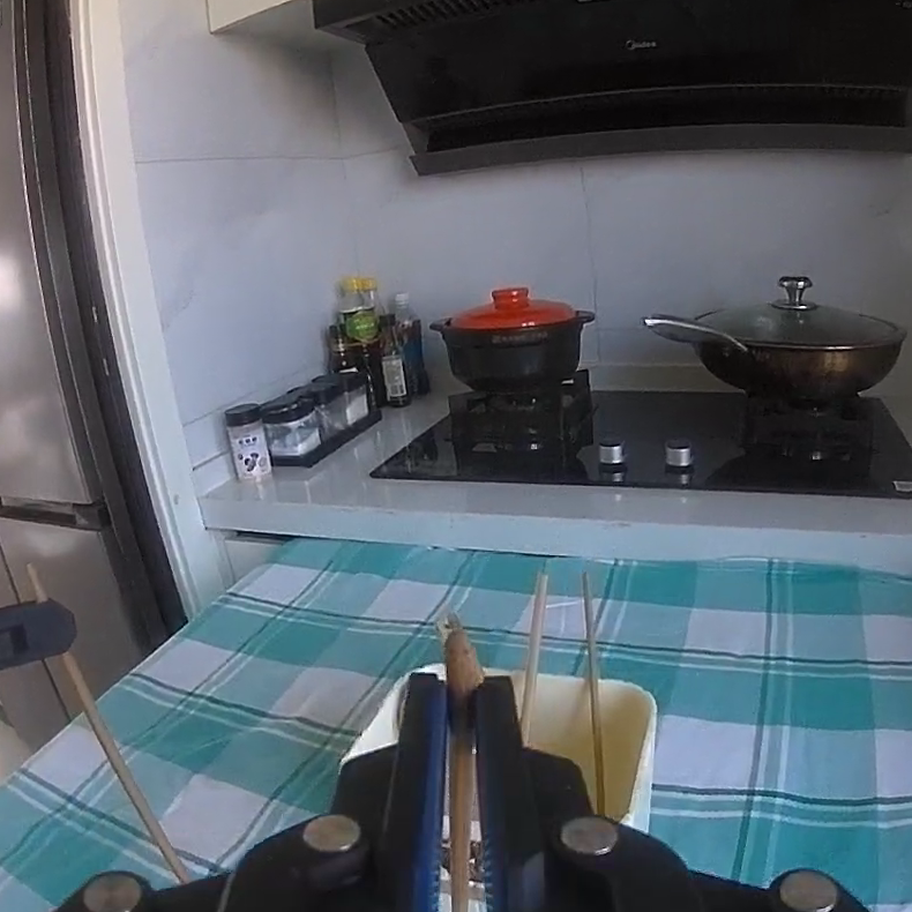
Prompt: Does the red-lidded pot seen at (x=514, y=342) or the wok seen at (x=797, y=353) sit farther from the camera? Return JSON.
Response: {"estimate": "red-lidded pot"}

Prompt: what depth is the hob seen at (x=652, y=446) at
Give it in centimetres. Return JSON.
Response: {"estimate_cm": 96.7}

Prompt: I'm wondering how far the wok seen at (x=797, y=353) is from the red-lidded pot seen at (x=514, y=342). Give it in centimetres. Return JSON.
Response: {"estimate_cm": 39.8}

